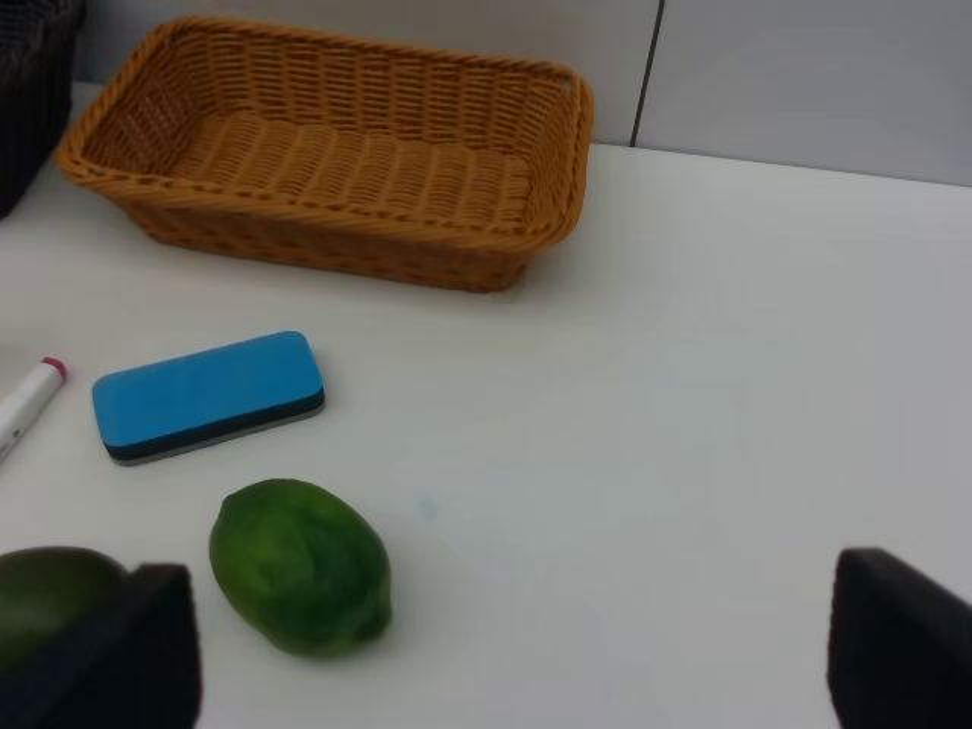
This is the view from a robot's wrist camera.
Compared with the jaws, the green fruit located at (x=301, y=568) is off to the left.
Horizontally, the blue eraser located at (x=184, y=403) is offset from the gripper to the left.
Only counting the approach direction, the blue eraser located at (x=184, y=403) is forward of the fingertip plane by 12 inches.
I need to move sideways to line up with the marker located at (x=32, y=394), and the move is 9 inches left.
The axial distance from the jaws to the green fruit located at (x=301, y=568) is 8 inches.
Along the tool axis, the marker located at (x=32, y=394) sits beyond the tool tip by 13 inches.
